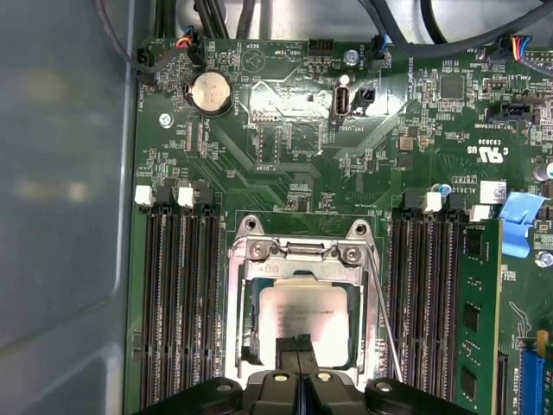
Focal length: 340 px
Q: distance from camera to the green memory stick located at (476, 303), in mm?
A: 152
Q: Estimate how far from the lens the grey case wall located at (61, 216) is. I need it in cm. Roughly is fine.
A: 13
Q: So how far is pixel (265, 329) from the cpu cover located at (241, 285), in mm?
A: 24
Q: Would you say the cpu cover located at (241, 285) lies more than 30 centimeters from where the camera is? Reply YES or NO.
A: NO
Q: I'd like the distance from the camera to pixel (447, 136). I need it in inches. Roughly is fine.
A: 7
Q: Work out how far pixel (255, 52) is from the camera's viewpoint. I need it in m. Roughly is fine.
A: 0.18
